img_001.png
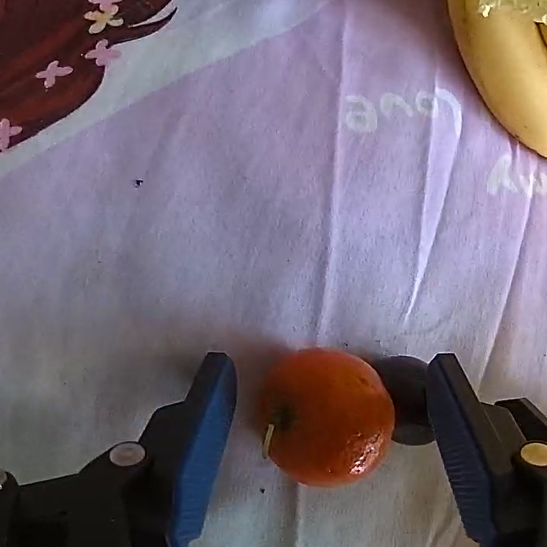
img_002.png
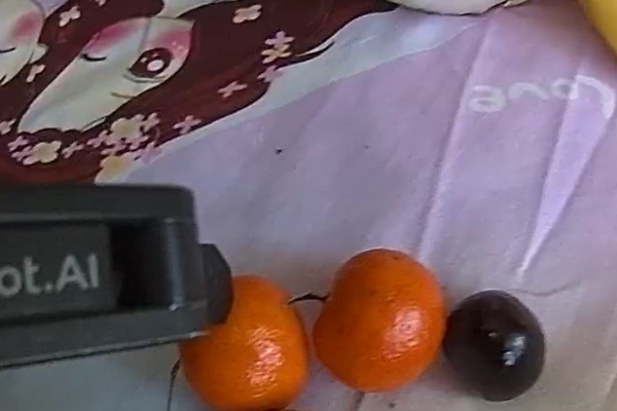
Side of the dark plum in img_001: right.
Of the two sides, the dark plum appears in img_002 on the right.
